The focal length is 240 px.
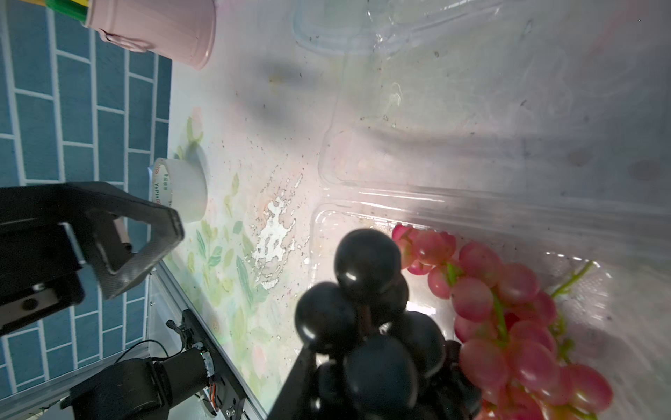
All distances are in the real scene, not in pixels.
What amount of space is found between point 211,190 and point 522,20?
38.0 centimetres

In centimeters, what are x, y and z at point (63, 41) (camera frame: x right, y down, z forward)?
(-40.9, -24.4, 35.3)

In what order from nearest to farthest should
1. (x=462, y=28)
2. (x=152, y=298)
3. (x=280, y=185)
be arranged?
1. (x=462, y=28)
2. (x=280, y=185)
3. (x=152, y=298)

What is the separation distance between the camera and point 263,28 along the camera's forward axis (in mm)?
264

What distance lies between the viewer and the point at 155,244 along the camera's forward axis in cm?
12.0

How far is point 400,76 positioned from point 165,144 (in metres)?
0.521

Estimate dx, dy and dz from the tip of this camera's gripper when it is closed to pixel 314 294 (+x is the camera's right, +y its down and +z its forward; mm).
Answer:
(-9, -25, -12)

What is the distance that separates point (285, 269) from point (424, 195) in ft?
0.561

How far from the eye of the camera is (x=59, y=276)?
128 mm

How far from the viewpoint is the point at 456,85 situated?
15.4 centimetres

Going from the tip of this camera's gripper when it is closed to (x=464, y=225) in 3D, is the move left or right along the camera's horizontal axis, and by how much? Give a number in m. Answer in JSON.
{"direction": "right", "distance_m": 0.084}

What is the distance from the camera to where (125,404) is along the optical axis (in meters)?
0.281

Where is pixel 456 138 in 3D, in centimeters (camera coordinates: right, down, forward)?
(7.9, -4.8, 15.6)

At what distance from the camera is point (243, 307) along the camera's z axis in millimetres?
328

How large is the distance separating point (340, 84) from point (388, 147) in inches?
2.85

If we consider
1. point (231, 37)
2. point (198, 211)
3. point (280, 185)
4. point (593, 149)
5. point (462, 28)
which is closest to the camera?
point (593, 149)

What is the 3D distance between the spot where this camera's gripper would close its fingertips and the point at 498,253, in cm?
11.5

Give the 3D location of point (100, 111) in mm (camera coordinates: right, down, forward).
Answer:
(-410, -169, 408)

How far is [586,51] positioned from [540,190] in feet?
0.217

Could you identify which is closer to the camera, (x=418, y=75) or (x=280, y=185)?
(x=418, y=75)

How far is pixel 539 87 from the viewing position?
131mm

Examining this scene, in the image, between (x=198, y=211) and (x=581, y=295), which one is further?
(x=198, y=211)

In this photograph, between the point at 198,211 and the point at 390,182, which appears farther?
the point at 198,211

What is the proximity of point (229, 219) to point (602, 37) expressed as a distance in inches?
14.54

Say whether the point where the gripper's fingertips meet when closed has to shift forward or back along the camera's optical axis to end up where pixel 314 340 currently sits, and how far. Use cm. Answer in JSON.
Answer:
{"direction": "back", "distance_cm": 1.8}

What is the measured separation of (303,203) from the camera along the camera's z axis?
24.4 centimetres

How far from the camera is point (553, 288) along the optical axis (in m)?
0.132
